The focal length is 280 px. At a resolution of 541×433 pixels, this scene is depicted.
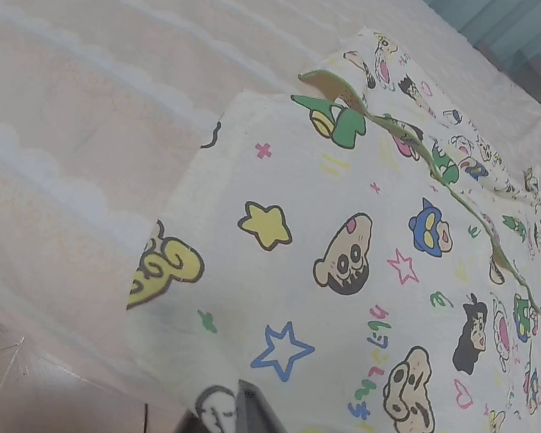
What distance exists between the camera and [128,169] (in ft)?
0.405

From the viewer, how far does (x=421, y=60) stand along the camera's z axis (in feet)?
1.361

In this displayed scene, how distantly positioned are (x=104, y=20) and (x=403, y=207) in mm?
243

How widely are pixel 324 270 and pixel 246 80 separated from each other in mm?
137

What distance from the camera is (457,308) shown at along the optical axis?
180mm

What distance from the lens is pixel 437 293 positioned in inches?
6.87

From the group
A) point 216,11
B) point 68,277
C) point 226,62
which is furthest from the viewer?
point 216,11

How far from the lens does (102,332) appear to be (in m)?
0.113

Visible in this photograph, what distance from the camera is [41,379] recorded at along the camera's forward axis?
33.7 centimetres

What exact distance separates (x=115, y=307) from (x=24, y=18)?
209mm

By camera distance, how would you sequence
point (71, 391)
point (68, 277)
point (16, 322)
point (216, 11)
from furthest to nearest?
point (71, 391), point (216, 11), point (16, 322), point (68, 277)

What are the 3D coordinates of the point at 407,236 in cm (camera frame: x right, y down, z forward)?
(8.9, 1.2, 17.7)

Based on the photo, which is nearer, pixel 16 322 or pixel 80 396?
pixel 16 322

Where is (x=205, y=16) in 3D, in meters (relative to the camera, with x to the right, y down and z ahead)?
(-0.048, -0.168, 0.205)

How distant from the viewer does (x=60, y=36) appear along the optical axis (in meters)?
0.135

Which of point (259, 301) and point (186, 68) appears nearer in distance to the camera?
point (259, 301)

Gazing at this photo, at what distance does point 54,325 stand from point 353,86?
251 millimetres

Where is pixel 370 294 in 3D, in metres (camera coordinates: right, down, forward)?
(0.052, 0.039, 0.141)

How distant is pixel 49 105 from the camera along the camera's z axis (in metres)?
0.116

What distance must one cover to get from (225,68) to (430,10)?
1178mm

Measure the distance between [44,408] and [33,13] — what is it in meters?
0.552

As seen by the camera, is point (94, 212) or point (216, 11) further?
point (216, 11)

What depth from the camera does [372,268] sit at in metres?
0.149
